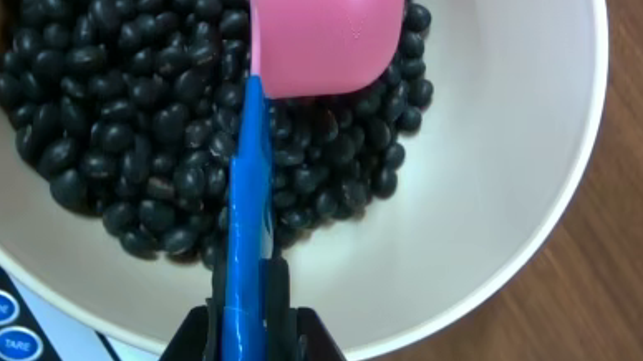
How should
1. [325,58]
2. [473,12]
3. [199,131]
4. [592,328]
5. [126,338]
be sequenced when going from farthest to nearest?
[592,328], [473,12], [199,131], [325,58], [126,338]

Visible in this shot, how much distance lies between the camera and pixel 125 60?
144 mm

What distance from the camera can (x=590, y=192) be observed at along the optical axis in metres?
0.26

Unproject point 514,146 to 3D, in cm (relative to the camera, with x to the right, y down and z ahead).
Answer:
(5.2, -1.0, 15.2)

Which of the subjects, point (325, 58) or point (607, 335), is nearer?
point (325, 58)

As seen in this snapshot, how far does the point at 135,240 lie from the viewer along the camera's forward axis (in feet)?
0.47

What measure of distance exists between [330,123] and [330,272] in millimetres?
44

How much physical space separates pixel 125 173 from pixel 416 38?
0.11 meters

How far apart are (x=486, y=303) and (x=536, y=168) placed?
0.368ft

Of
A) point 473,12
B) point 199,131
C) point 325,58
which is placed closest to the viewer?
point 325,58

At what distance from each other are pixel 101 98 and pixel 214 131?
0.03 m

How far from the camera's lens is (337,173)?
16.9 centimetres

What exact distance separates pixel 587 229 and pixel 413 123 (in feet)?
0.40

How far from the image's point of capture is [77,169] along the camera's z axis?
0.446ft

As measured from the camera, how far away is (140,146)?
142 millimetres

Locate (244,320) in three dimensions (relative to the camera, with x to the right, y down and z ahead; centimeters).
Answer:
(-1.2, 2.1, 8.4)

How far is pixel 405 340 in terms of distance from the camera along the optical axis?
11.5 cm

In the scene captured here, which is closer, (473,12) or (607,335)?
(473,12)

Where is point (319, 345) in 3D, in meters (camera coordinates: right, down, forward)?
(-0.001, 0.023, 0.079)

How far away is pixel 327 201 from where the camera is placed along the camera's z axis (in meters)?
0.17

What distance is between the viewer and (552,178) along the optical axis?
13.5 centimetres

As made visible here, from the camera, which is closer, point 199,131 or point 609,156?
point 199,131
